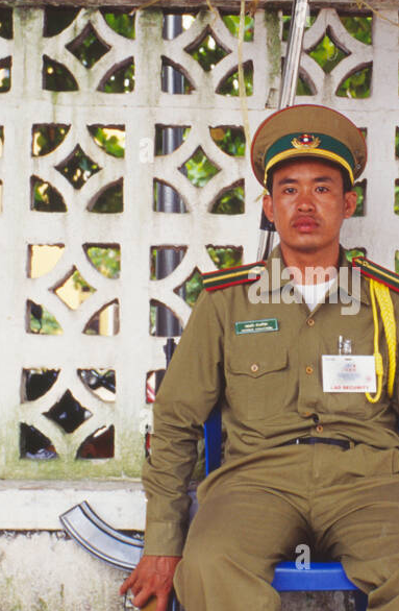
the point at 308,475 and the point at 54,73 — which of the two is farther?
the point at 54,73

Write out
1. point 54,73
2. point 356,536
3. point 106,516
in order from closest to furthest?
point 356,536, point 106,516, point 54,73

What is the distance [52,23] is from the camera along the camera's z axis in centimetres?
467

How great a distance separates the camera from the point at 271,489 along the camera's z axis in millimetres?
2943

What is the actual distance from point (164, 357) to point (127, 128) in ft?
2.40

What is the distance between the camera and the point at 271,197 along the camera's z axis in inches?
123

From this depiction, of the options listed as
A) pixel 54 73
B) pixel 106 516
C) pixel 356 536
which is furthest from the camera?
pixel 54 73

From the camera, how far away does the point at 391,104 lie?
3436 mm

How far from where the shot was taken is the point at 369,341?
10.1 ft

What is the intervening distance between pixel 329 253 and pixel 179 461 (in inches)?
28.3

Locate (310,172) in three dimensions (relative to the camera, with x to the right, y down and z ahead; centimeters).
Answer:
(31, -36, 301)

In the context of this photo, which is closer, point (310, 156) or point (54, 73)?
point (310, 156)

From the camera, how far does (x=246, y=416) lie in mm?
3035

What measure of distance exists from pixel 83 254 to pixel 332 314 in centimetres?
85

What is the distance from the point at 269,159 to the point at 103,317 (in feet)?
18.3

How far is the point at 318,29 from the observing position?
136 inches

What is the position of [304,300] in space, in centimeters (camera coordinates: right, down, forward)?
(30, -1, 310)

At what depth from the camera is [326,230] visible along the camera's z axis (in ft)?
9.89

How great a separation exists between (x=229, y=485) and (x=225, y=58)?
1.37 m

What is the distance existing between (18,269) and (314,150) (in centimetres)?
106

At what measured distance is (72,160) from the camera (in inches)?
196

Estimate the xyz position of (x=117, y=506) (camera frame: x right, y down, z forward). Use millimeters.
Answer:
(-246, 604, 3322)
